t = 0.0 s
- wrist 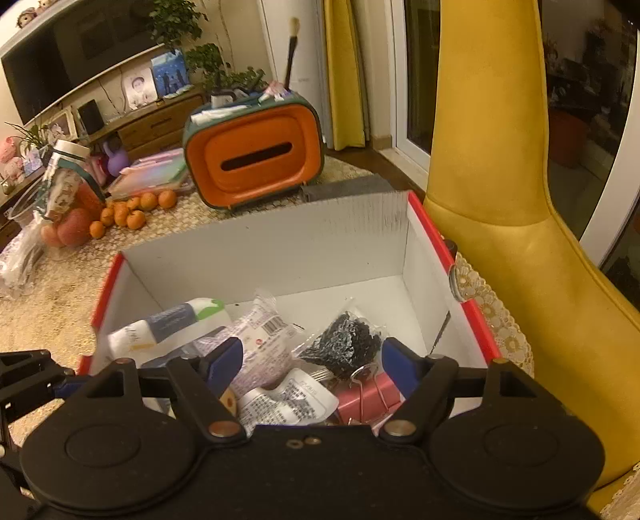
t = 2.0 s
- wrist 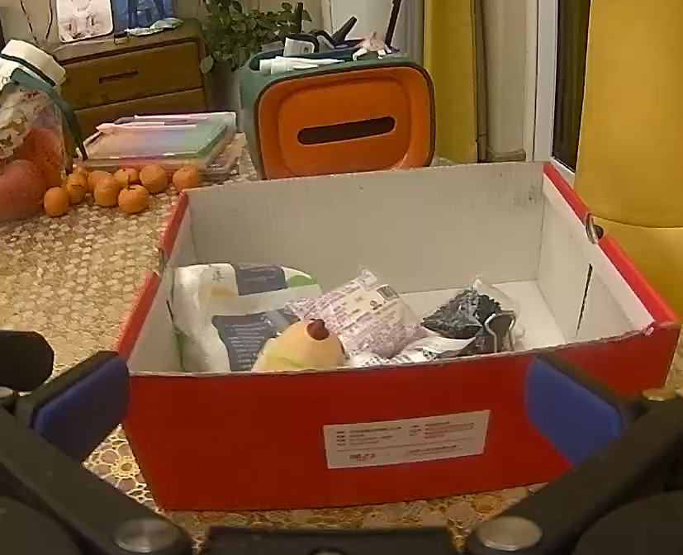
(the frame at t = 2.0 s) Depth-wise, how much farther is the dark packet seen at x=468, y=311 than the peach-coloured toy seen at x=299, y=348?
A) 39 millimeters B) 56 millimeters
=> B
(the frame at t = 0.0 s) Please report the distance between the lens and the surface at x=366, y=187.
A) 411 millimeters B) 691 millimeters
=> A
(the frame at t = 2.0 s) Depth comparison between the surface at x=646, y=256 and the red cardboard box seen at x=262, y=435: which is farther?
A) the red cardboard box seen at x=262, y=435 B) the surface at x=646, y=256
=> B
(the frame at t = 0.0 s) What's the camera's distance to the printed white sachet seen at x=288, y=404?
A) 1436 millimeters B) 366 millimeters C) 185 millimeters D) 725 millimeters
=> C
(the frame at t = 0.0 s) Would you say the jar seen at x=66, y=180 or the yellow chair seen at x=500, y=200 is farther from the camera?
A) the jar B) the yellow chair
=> A
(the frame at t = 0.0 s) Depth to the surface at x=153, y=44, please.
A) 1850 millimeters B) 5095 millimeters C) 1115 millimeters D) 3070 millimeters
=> C
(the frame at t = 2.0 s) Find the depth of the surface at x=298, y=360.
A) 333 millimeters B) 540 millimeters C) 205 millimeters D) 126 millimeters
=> A
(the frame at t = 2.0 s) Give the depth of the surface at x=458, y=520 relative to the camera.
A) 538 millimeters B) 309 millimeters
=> B
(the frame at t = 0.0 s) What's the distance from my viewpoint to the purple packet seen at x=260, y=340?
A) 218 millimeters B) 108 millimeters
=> A
